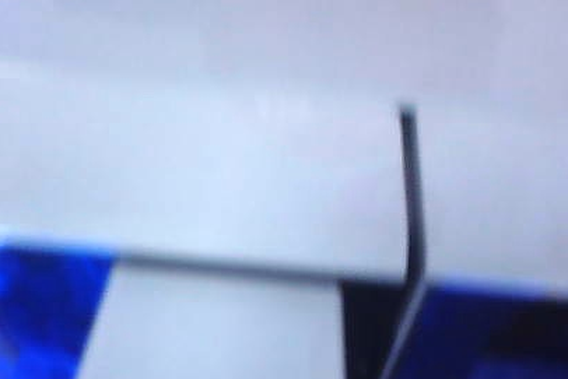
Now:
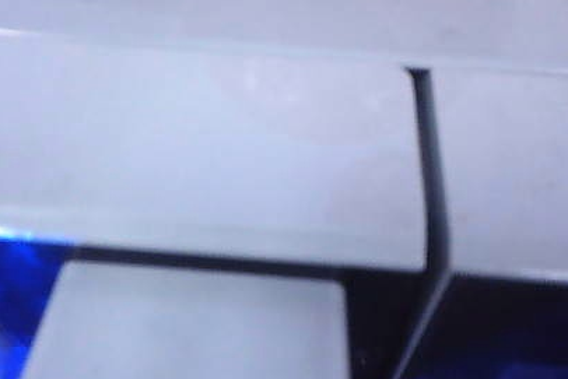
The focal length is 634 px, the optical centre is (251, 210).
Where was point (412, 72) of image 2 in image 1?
[399, 114]
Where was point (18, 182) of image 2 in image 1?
[84, 200]
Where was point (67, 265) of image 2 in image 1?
[121, 266]
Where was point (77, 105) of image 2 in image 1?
[129, 139]
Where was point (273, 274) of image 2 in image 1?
[284, 276]
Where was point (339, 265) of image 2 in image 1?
[336, 269]
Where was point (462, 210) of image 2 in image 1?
[436, 228]
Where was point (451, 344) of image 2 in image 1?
[429, 337]
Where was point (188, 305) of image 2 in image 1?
[217, 300]
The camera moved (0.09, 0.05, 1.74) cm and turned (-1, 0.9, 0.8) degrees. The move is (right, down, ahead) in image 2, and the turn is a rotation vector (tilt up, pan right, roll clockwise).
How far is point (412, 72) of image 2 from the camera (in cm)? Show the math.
Same point in image 1: (399, 114)
Lens distortion: small
Corrected for the turn = (399, 114) rotated by (1, -0.9, -0.8) degrees = (388, 101)
Parallax in y = 101 - 72 = 29 px
Pixels from centre = 101 - 210 = -109 px
Depth = (focal length * move down - pixels from centre * move ahead) / parallax = (634 * 0.05 - (-109) * 1.74) / 29 = (31.7 - (-189.66)) / 29 = 221.36 / 29 = 7.6 cm
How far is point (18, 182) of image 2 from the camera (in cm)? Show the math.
Same point in image 1: (84, 200)
Lens distortion: small
Corrected for the turn = (84, 200) rotated by (1, -0.9, -0.8) degrees = (73, 191)
Parallax in x = 73 - 18 = 55 px
Pixels from centre = 73 - 251 = -178 px
Depth = (focal length * move right - pixels from centre * move ahead) / parallax = (634 * 0.09 - (-178) * 1.74) / 55 = (57.06 - (-309.72)) / 55 = 366.78 / 55 = 6.7 cm
